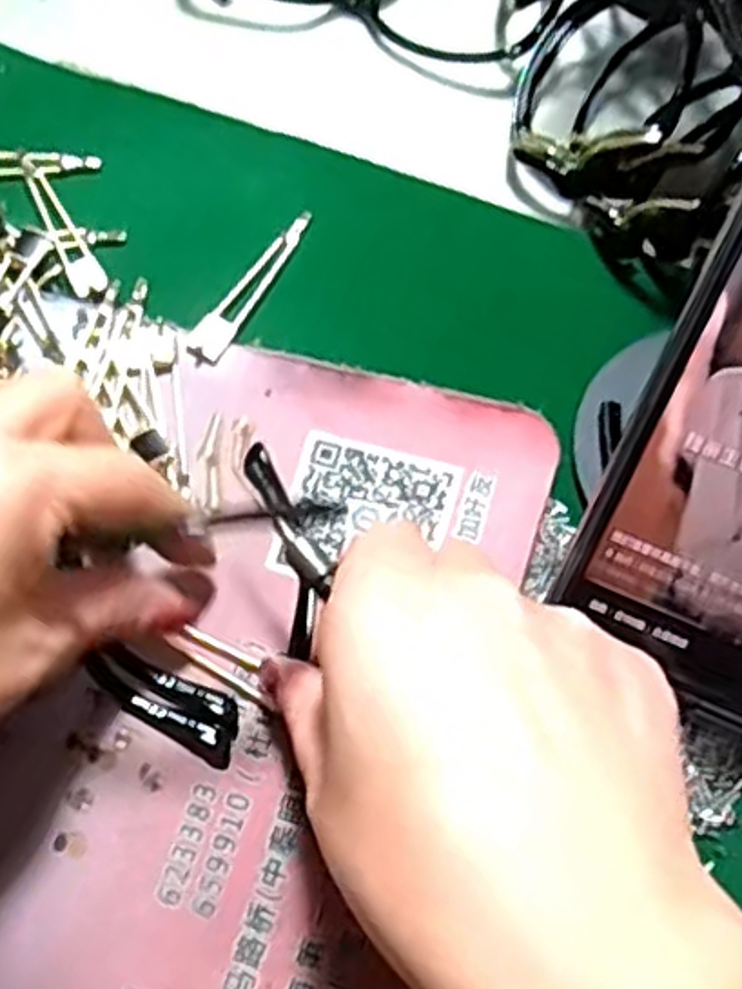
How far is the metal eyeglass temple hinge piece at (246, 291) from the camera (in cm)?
34.1
